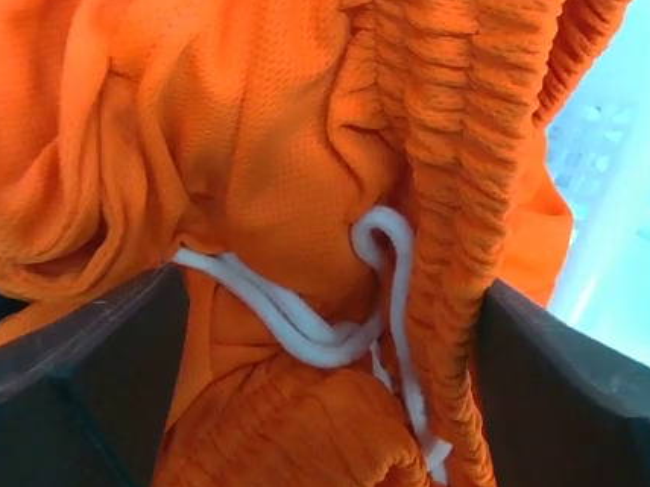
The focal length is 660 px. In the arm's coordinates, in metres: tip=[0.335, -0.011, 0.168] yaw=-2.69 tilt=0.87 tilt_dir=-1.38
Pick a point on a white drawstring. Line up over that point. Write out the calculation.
White drawstring: at (319, 348)
Spot straight below the gripper: (323, 282)
Error right in the picture ~ -0.003 m
Error up in the picture ~ -0.013 m
Picture right, in the arm's axes = (cos(yaw), sin(yaw)) = (cos(-2.69), sin(-2.69)) = (-0.900, -0.436)
Picture up, in the arm's axes = (-sin(yaw), cos(yaw)) = (0.436, -0.900)
Move = error right * picture right + error up * picture up = -0.003 * (-0.900, -0.436) + (-0.013) * (0.436, -0.900) = (-0.003, 0.013) m
New position = tip + move = (0.335, -0.011) + (-0.003, 0.013) = (0.332, 0.002) m
Distance to move = sqrt((-0.003)**2 + 0.013**2) = 0.013 m
Lined up to begin with (within 0.02 m)? 0.013 < 0.02, so yes
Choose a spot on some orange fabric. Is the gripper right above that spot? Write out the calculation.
Orange fabric: at (149, 64)
Spot straight below the gripper: (323, 282)
Error right in the picture ~ -0.038 m
Error up in the picture ~ 0.044 m
Picture right, in the arm's axes = (cos(yaw), sin(yaw)) = (cos(-2.69), sin(-2.69)) = (-0.900, -0.436)
Picture up, in the arm's axes = (-sin(yaw), cos(yaw)) = (0.436, -0.900)
Move = error right * picture right + error up * picture up = -0.038 * (-0.900, -0.436) + 0.044 * (0.436, -0.900) = (0.053, -0.023) m
New position = tip + move = (0.335, -0.011) + (0.053, -0.023) = (0.388, -0.034) m
Distance to move = sqrt(0.053**2 + (-0.023)**2) = 0.058 m
Lined up (within 0.02 m)? 0.058 >= 0.02, so no
